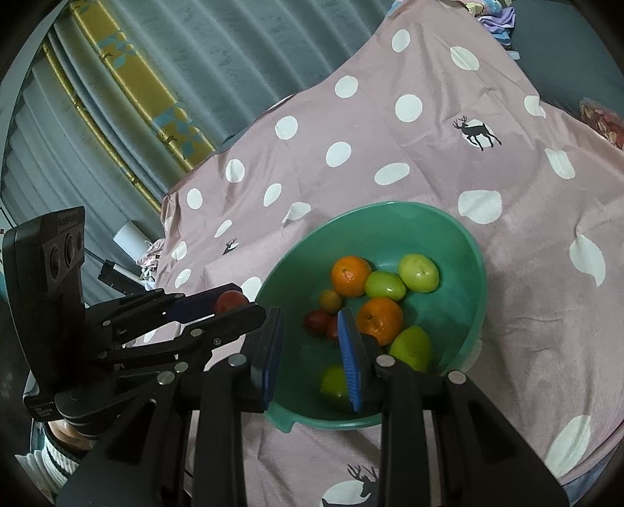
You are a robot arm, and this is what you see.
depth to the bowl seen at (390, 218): 228 millimeters.
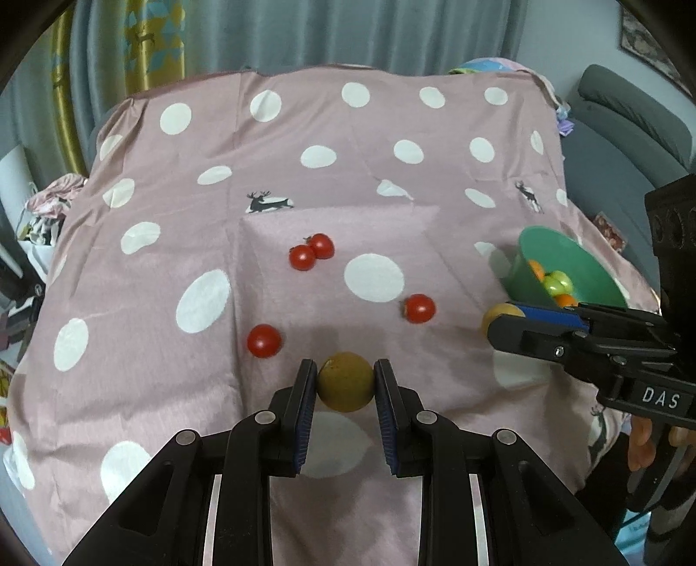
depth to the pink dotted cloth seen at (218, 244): 279 millimeters.
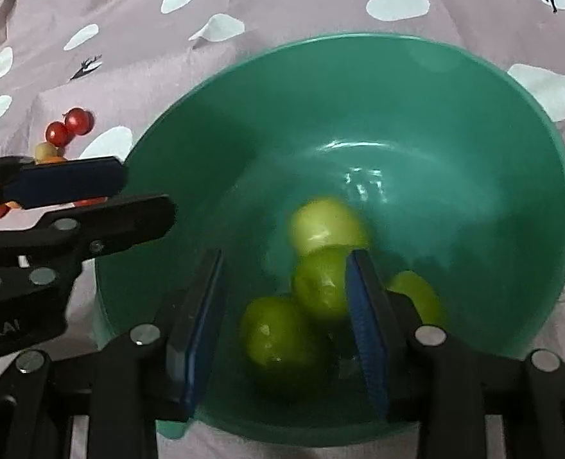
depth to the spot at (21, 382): 63 millimeters.
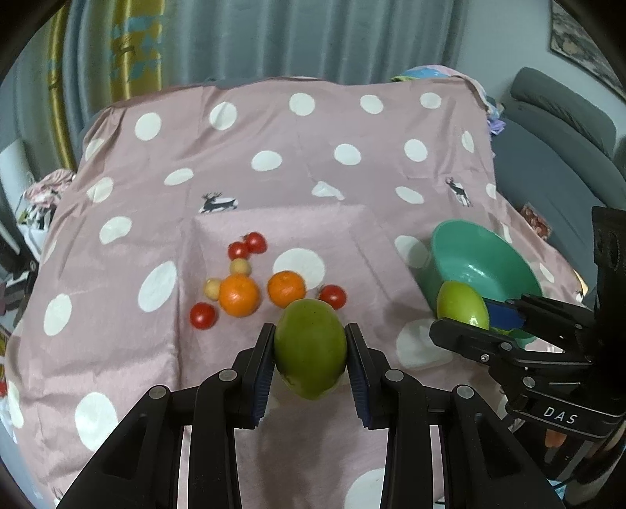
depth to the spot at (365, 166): 534 millimeters.
